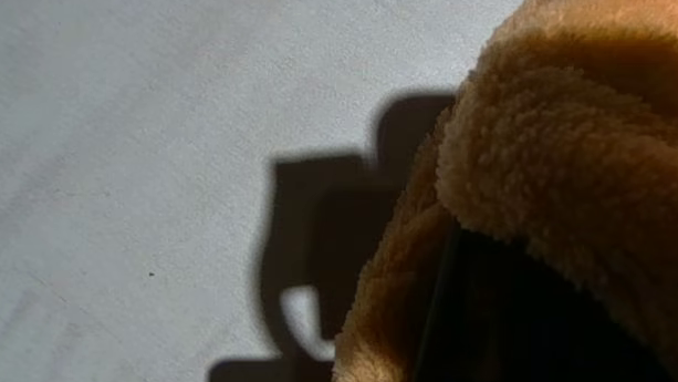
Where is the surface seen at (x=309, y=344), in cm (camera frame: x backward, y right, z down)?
(-13.5, -0.5, 2.8)

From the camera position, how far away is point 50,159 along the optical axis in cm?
14.5

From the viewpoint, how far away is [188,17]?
13.8 centimetres

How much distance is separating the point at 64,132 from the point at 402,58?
0.064 m

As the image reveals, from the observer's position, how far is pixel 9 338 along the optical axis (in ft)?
0.483

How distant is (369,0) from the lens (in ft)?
0.428

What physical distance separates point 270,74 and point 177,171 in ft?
0.081

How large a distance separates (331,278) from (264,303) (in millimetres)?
13

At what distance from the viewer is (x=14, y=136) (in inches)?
5.76

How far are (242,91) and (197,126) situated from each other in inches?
0.42

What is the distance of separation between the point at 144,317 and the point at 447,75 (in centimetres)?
7.1

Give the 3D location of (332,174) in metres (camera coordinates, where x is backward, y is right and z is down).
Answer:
(-0.133, -0.001, -0.003)

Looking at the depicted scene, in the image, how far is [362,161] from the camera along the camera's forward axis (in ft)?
0.431

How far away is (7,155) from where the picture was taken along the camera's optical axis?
147 millimetres

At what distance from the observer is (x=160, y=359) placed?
0.461ft

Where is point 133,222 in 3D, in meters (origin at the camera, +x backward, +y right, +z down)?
(-0.141, -0.037, 0.006)

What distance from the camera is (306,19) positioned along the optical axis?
133 millimetres
